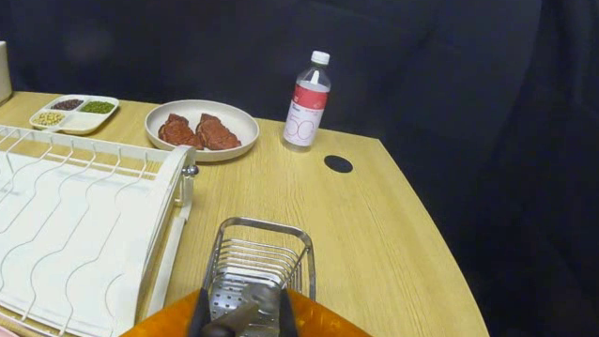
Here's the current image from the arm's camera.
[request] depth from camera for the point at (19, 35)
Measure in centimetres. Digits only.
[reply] 47.4
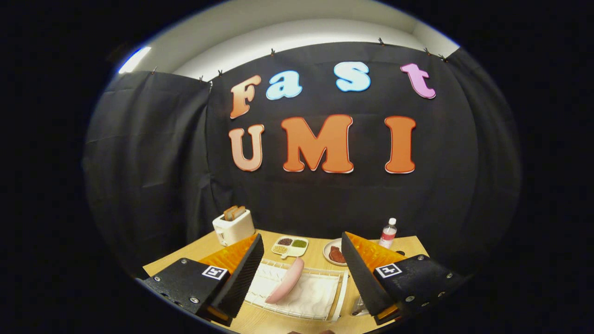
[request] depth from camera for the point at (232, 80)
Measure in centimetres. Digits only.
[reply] 81.9
